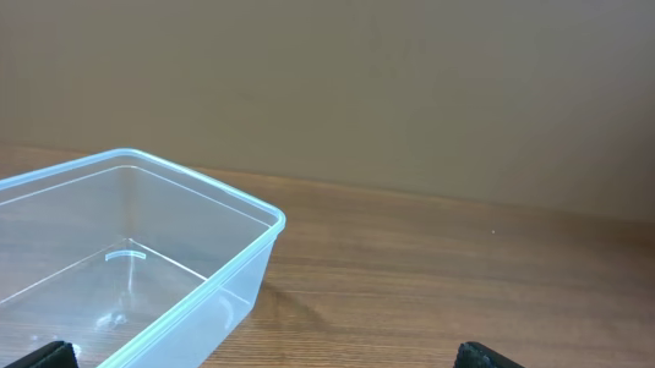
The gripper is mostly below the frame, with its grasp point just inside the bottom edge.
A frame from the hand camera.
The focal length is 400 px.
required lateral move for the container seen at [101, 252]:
Left
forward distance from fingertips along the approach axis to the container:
26.6 cm
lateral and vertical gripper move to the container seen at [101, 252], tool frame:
Left: 16.6 cm, then down: 12.7 cm
